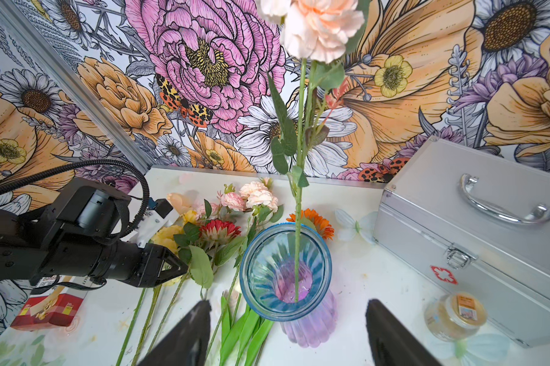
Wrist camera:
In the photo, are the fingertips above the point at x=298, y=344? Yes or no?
yes

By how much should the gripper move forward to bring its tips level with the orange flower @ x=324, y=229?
approximately 29.0 cm

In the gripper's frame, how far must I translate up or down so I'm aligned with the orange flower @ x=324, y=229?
down: 17.2 cm

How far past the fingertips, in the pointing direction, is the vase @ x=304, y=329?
approximately 13.2 cm

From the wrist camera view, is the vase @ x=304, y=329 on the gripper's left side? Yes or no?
no

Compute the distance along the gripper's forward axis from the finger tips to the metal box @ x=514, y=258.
approximately 12.0 cm

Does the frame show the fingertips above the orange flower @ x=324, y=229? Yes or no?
no

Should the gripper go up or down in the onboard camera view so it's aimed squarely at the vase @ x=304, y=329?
down

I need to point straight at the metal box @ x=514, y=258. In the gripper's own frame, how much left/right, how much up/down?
right: 26.1 cm, down: 8.3 cm

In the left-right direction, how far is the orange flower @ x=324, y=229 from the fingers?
right: 7.4 cm

